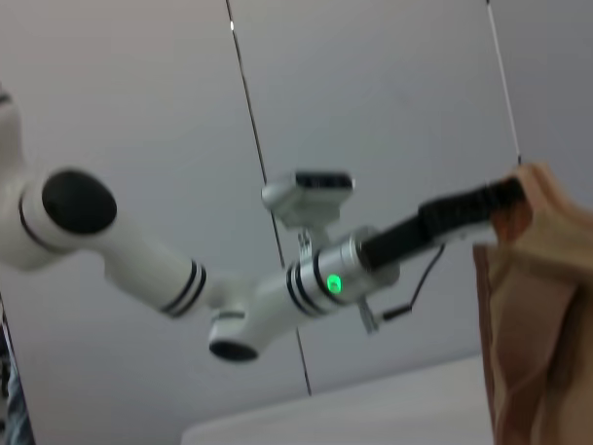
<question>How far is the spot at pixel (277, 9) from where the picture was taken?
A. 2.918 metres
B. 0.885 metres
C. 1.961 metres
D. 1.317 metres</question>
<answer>B</answer>
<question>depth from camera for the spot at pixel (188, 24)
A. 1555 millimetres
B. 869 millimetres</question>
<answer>B</answer>
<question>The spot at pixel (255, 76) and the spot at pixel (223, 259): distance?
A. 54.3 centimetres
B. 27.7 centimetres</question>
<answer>B</answer>
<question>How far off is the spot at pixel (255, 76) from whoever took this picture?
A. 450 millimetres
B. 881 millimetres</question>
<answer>B</answer>
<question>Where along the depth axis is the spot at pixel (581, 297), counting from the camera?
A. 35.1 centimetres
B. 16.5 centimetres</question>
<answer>A</answer>
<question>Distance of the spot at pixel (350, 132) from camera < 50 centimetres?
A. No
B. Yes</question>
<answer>A</answer>
